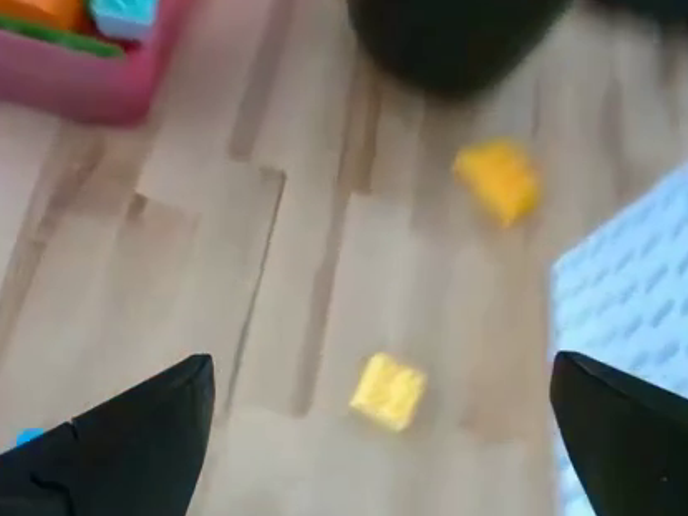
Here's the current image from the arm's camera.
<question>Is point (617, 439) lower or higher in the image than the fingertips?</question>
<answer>lower</answer>
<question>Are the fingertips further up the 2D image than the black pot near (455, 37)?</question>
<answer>no</answer>
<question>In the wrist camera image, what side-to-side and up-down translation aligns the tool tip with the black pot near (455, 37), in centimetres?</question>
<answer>right: 6.4 cm, up: 8.5 cm</answer>
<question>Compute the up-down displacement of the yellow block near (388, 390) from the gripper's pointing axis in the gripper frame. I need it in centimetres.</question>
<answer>down: 10.1 cm</answer>
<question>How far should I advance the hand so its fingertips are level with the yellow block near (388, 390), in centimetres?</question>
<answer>15.9 cm</answer>
